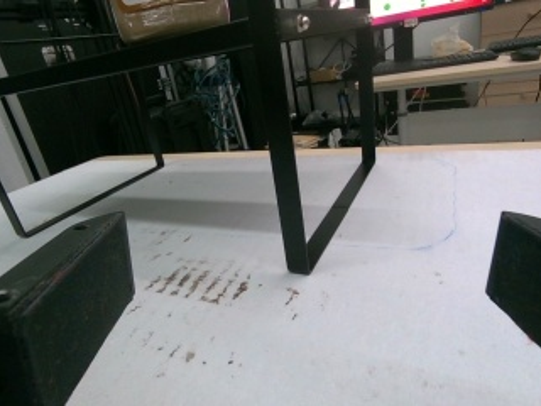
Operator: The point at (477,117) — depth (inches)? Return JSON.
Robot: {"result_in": 56.5}
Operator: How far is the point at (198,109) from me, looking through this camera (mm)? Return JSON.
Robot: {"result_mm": 2059}
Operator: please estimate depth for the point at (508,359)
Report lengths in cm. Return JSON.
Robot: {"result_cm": 15.1}
